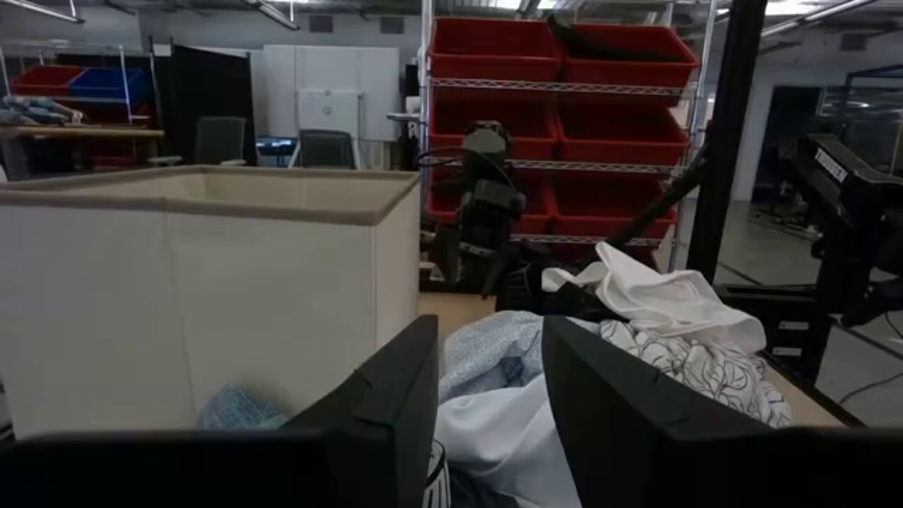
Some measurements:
**Question:** Project the fingertip-to-open beige box at pixel (199, 298) vector onto the approach axis: how long is it?
**Answer:** approximately 0.178 m

**Question:** How far is the open beige box at pixel (199, 298) laterally from where the fingertips are?
**Answer:** left by 0.181 m

